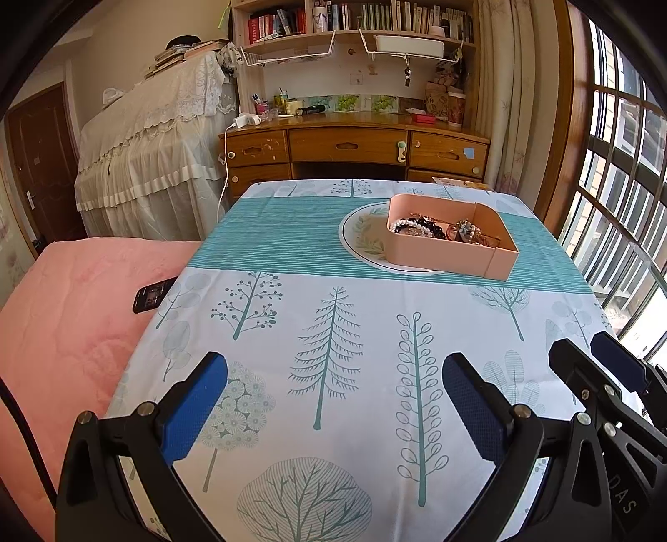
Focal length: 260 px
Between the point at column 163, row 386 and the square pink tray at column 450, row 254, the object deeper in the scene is the square pink tray at column 450, row 254.
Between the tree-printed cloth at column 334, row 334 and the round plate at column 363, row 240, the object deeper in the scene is the round plate.
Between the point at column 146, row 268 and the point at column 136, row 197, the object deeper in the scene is the point at column 136, row 197.
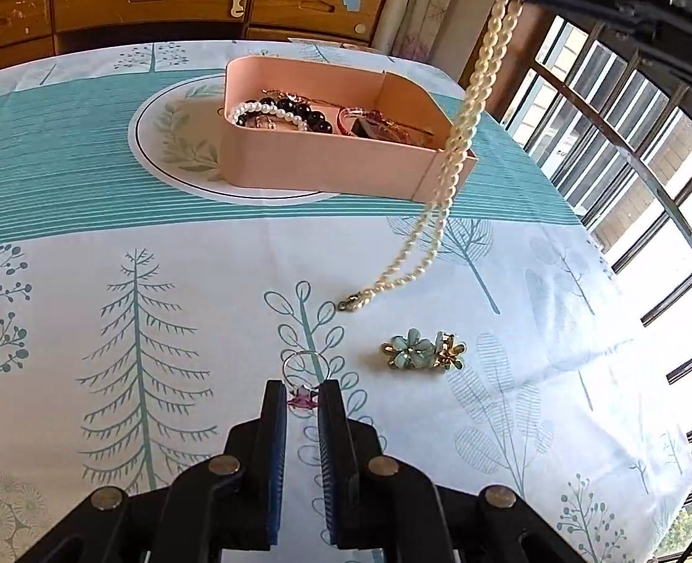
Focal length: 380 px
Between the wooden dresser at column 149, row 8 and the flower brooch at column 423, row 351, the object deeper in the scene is the wooden dresser.
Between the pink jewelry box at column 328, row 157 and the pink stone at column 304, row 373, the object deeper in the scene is the pink jewelry box.
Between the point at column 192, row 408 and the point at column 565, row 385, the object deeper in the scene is the point at column 565, row 385.
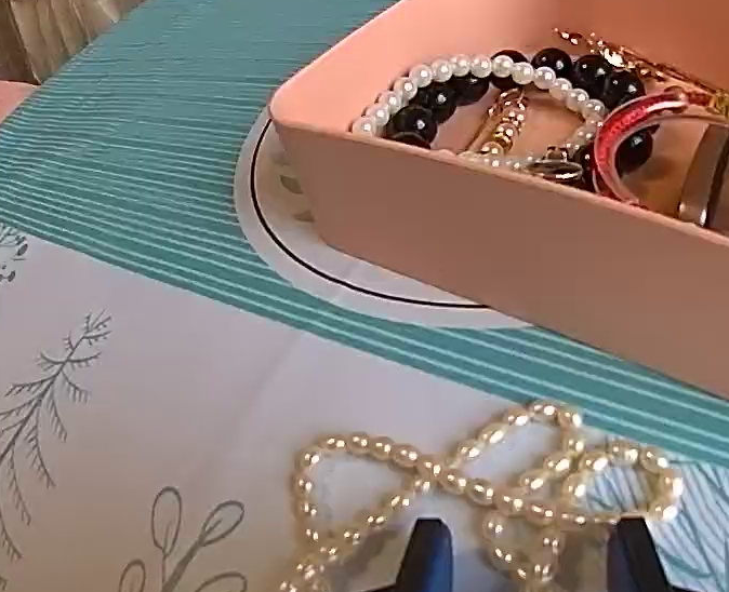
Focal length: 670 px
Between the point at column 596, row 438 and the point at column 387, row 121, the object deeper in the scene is the point at column 387, row 121.
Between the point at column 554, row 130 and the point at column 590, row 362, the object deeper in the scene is the point at column 554, row 130.
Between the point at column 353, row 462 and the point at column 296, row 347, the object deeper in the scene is the point at column 296, row 347.
